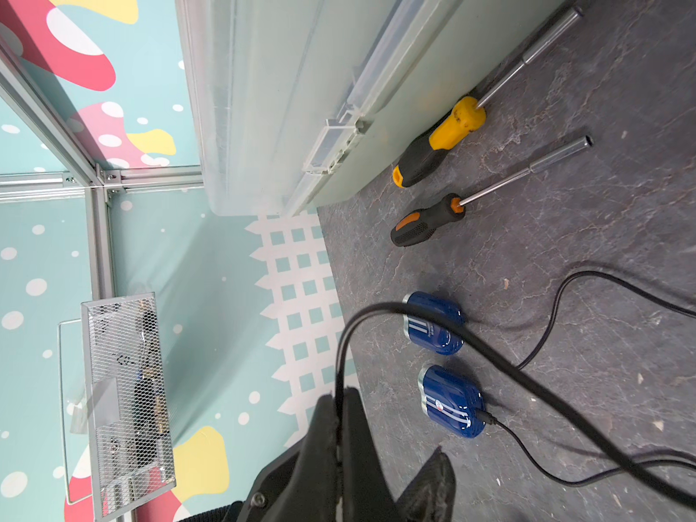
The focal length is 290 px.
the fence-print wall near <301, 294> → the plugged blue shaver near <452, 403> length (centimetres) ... 42.9
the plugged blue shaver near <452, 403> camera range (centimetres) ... 29.4
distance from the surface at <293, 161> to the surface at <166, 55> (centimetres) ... 27.8
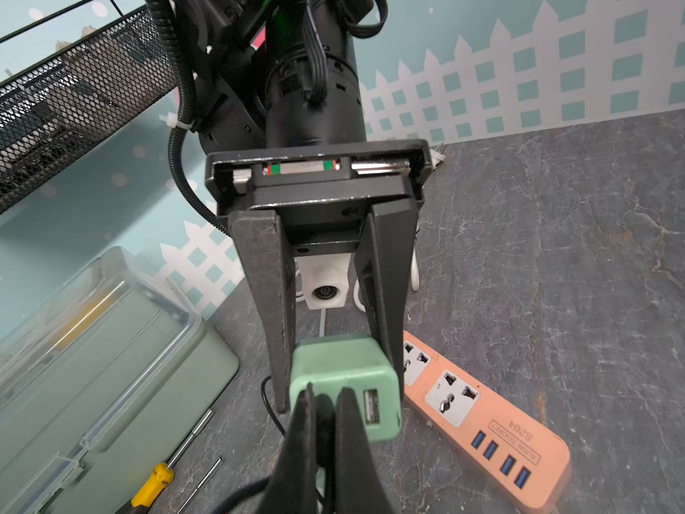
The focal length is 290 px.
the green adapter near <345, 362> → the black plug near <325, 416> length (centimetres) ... 2.3
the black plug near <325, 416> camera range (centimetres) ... 9.1
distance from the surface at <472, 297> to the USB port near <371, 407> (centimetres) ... 27.2
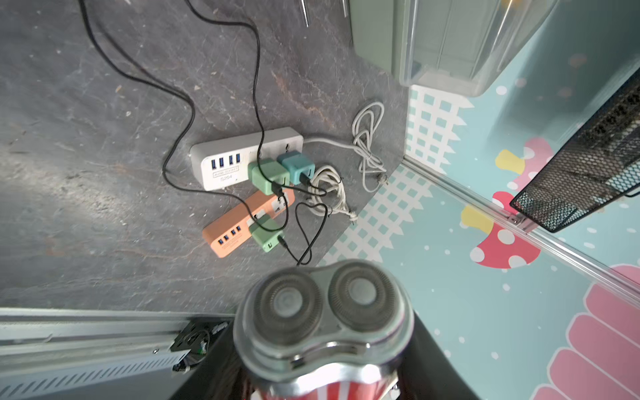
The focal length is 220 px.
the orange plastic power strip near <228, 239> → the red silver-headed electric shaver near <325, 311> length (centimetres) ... 33.3
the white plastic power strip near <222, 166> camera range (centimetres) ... 28.0
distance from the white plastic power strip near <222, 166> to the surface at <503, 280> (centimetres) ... 83.8
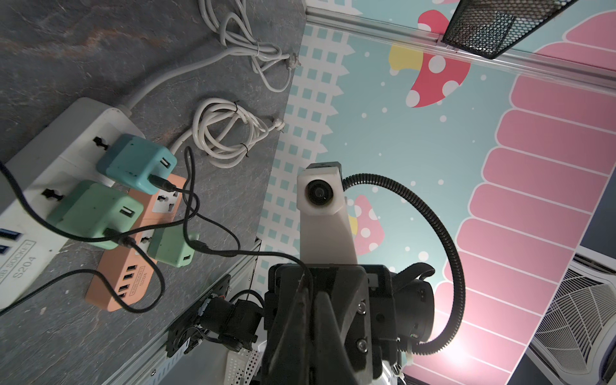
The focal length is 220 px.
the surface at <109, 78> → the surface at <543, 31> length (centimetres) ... 83.3
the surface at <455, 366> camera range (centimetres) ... 71.9
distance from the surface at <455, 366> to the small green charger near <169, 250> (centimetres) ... 93.7
